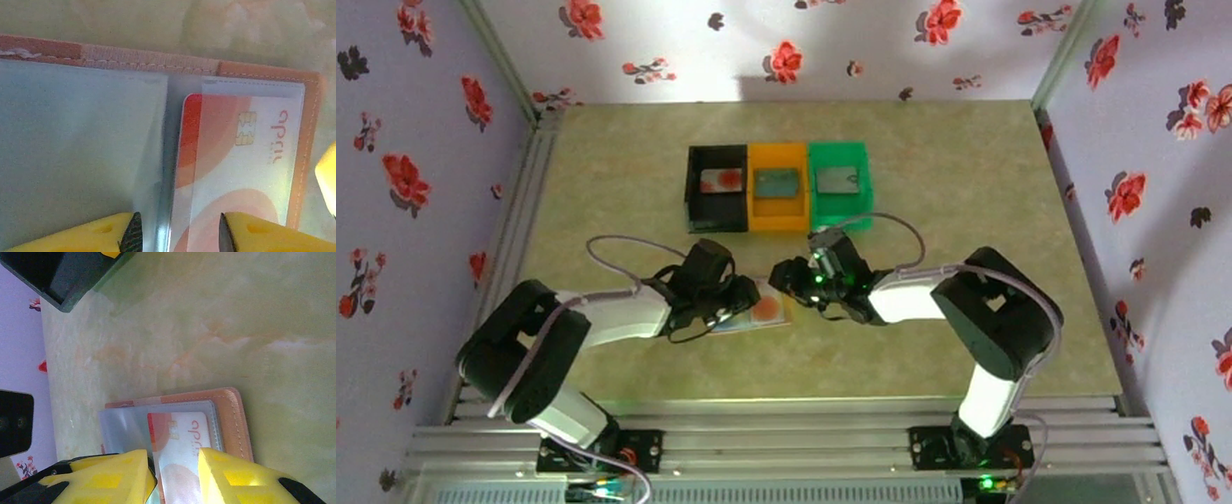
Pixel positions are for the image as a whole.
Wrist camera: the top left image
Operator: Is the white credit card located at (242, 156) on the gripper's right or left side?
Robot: right
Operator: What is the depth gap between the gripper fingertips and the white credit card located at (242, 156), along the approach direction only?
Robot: ~1.7 centimetres
